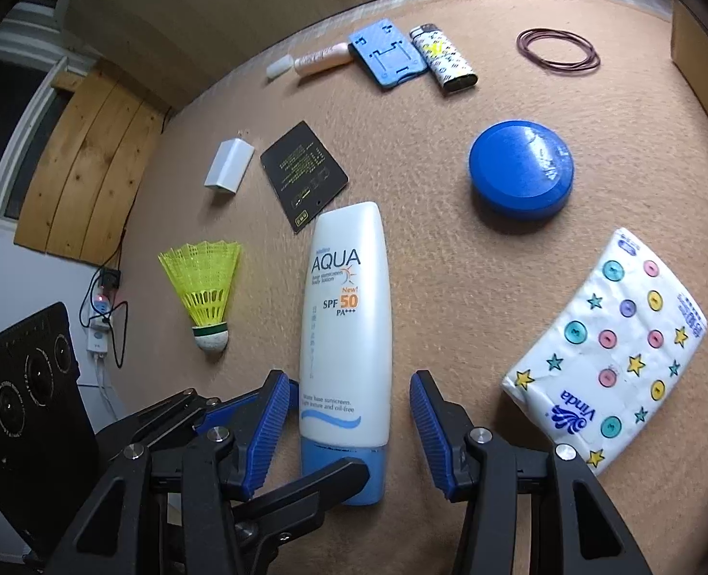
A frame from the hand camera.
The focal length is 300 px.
Which has more distance from the camera: the spot at pixel 349,94 or the spot at pixel 401,318? -> the spot at pixel 349,94
How far off is the spot at pixel 578,170 from whoever took this picture? Report lengths in mm. -> 102 mm
In this picture, how far from the camera is the spot at pixel 381,362? Report lengths in mm. -> 119 mm
